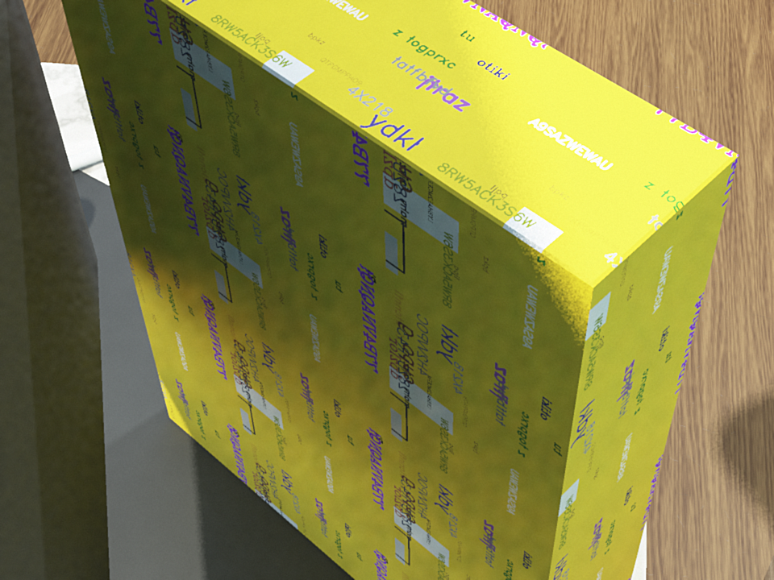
Operator: Measure how much further back point (155, 263) is relative to point (22, 531). Use centimeters. Answer in JSON.
Robot: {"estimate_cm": 19.3}
Operator: Quick one: point (225, 461) nearer the lens than point (600, 560)? Answer in JSON.
Robot: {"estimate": false}
Operator: How much farther into the scene does point (704, 102) lie than point (145, 238)? Use centimeters. Answer in JSON.
Robot: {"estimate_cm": 131.0}
